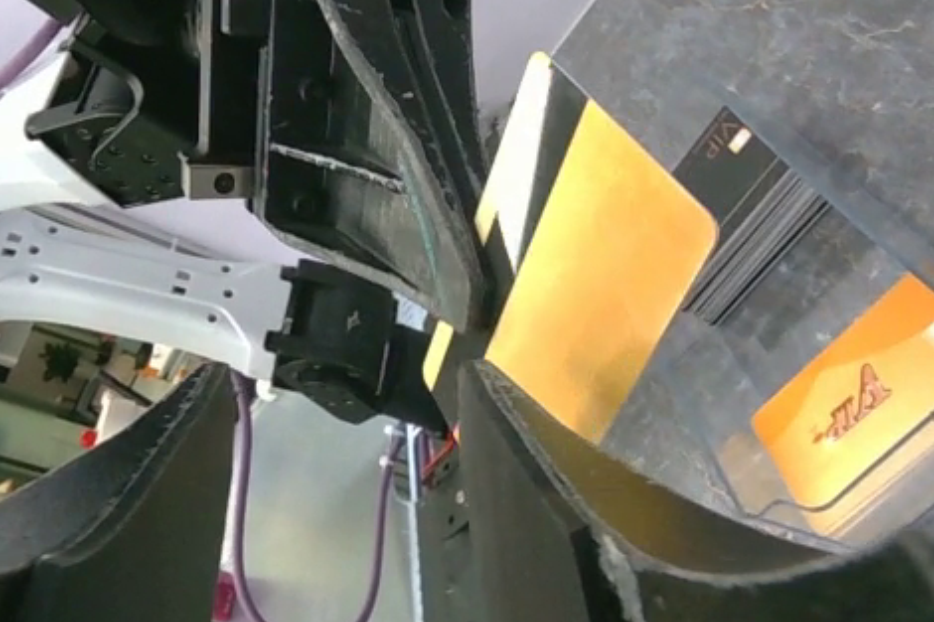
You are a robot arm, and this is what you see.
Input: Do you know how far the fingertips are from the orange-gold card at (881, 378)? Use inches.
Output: 9.2 in from the fingertips.
